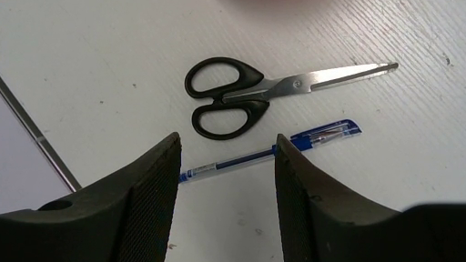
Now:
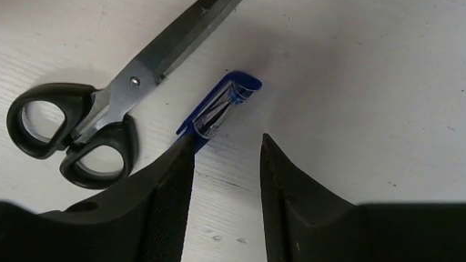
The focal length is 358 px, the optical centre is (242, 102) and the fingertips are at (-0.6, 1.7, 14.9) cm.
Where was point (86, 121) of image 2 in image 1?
[246, 90]
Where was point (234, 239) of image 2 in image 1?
[253, 229]
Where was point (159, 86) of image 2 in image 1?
[306, 94]
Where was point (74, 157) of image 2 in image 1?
[213, 107]
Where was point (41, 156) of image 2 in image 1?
[193, 95]
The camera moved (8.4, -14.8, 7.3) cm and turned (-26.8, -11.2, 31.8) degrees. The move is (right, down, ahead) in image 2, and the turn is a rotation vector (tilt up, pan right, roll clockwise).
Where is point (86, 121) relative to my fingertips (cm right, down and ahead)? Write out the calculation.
Match in image 1: (246, 90)
Lens distortion: small
Without the rotation = (246, 90) rotated by (26.8, 11.2, -31.8) degrees = (261, -109)
Disparity in y = -109 - 121 = -230 px
Pixels from centre = -109 - 102 = -211 px
Depth = (focal length × move down - pixels from centre × move ahead) / disparity = (358 × (-14.8) - (-211) × 7.3) / (-230) = (-5298.4 - (-1540.3)) / (-230) = -3758.1 / (-230) = 16.3 cm
Right of the camera = (x - centre x) × depth / focal length = (86 - 242) × 16.3 / 358 = -7.1 cm
Down from the camera = (y - centre y) × depth / focal length = (121 - 102) × 16.3 / 358 = 0.9 cm
From the fingertips = (right, down, depth) - fingertips = (-7.1, 0.9, 16.3) - (-0.6, 1.7, 14.9) = (-6.5, -0.8, 1.4) cm
If I closed now, would that point be between the fingertips? no
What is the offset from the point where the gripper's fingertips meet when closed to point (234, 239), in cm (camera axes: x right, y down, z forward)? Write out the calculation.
Match in image 1: (253, 229)
Lens distortion: small
Without the rotation = (253, 229) rotated by (26.8, 11.2, -31.8) degrees = (340, 21)
Disparity in y = 21 - 239 = -218 px
Pixels from centre = 21 - 102 = -81 px
Depth = (focal length × move down - pixels from centre × move ahead) / disparity = (358 × (-14.8) - (-81) × 7.3) / (-218) = (-5298.4 - (-591.3)) / (-218) = -4707.1 / (-218) = 21.6 cm
Right of the camera = (x - centre x) × depth / focal length = (234 - 242) × 21.6 / 358 = -0.5 cm
Down from the camera = (y - centre y) × depth / focal length = (239 - 102) × 21.6 / 358 = 8.3 cm
From the fingertips = (right, down, depth) - fingertips = (-0.5, 8.3, 21.6) - (-0.6, 1.7, 14.9) = (0.1, 6.6, 6.7) cm
If I closed now, would that point be between the fingertips? no
